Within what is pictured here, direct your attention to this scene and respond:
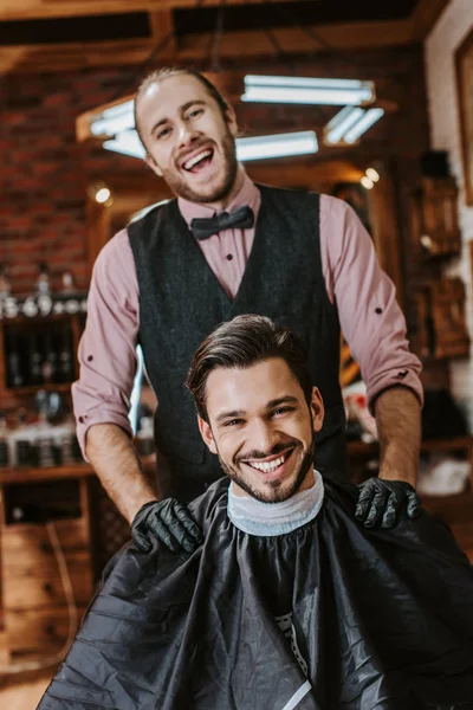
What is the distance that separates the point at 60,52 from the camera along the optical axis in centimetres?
520

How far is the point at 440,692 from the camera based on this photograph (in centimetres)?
131

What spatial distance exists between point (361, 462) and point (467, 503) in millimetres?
615

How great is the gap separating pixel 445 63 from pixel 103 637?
4.43m

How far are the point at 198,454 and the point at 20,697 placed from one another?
2.71 meters

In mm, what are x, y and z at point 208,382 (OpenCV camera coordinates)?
(-49, 49, 1509)

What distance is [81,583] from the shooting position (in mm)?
4715

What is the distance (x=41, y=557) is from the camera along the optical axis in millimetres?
4625

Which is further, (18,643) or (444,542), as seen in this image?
(18,643)

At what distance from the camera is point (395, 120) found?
534 cm

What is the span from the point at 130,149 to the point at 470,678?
8.78ft

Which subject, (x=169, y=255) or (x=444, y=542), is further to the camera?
(x=169, y=255)

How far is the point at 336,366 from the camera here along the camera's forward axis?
1949 millimetres

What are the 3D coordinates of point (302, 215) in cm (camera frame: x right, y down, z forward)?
(15, -32, 197)

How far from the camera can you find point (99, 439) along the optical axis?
1873 millimetres

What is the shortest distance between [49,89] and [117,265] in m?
3.76

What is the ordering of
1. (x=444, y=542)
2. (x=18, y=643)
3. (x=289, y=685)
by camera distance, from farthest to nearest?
1. (x=18, y=643)
2. (x=444, y=542)
3. (x=289, y=685)

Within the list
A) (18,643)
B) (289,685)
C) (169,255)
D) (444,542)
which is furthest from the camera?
(18,643)

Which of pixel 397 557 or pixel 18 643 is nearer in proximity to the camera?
pixel 397 557

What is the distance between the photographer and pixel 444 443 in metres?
4.71

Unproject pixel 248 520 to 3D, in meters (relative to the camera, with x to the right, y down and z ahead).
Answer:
(0.02, 0.29, 1.52)

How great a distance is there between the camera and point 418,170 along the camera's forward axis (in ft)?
17.4

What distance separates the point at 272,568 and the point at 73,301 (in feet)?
12.4
